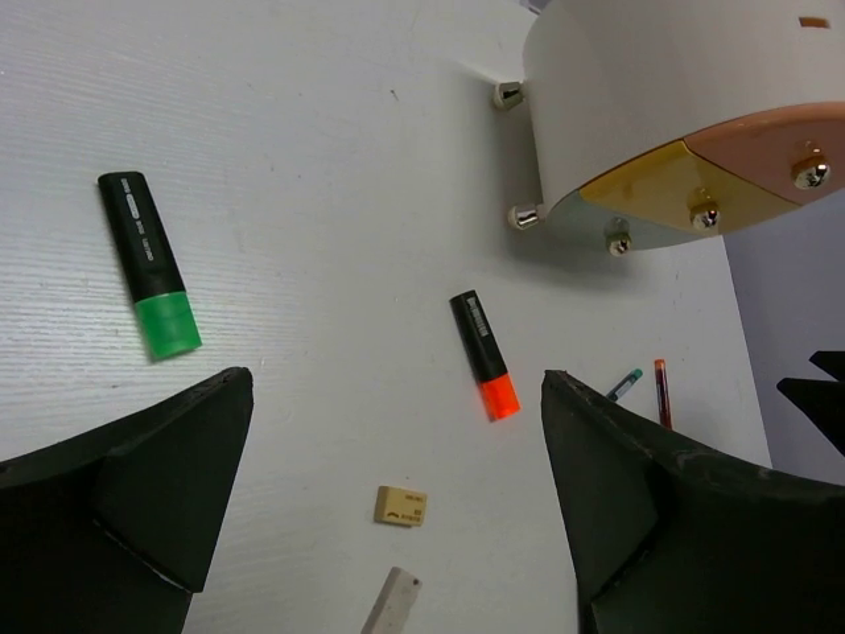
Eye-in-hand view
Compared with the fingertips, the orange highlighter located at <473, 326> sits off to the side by 53mm to the right.
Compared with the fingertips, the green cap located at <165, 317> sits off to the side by 129mm to the left.
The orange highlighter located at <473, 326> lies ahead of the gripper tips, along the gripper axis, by 179mm.
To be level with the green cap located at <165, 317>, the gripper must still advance 96mm.
